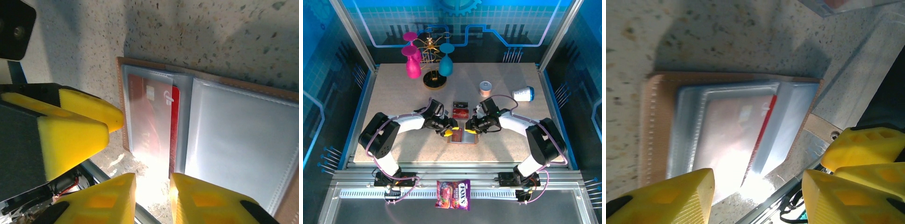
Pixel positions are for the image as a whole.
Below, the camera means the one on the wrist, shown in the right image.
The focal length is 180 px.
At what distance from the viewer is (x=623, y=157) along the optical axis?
3.08 inches

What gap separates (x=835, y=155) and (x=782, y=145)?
54mm

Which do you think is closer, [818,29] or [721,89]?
[721,89]

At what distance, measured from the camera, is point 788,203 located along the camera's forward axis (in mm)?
366

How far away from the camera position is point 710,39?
0.263ft

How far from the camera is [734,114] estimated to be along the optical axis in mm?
98

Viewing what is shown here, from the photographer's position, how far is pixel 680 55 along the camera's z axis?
7.4 cm

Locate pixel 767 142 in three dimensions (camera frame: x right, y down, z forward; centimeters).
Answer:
(1.0, 2.5, 14.7)

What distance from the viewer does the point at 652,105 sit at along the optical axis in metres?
0.07

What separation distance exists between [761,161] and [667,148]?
89 mm

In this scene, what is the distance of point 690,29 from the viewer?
0.236ft

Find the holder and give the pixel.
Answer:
[653, 125]

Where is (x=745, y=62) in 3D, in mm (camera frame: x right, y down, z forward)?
(-6, -27, 102)

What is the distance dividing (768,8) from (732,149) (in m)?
0.08

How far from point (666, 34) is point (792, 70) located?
0.10m

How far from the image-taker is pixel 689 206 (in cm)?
6.3

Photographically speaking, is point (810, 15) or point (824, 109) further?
point (824, 109)

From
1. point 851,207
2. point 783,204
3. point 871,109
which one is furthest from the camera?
point 871,109
